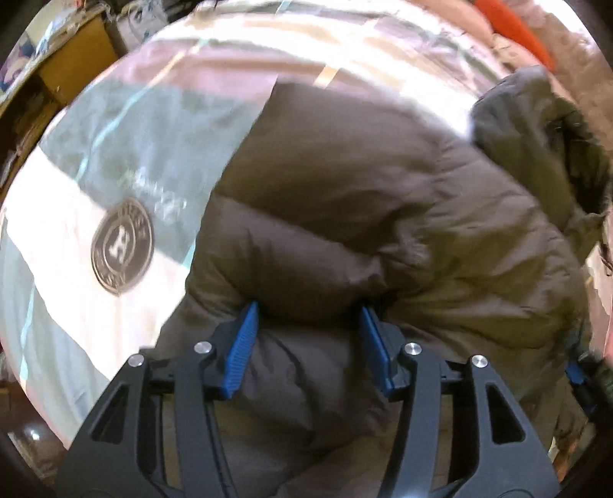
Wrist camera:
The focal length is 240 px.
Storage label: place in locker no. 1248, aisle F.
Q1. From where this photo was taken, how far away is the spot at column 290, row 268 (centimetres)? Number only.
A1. 10.1

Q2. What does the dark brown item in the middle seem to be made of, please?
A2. It seems to be made of a smooth, slightly shiny padded fabric.

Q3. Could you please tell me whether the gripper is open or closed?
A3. It is open.

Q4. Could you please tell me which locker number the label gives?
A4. The label gives locker no. 1248.

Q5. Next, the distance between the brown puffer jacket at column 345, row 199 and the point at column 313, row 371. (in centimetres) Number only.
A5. 7.9

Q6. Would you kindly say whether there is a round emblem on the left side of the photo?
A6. Yes, there is a dark round emblem on the left side.

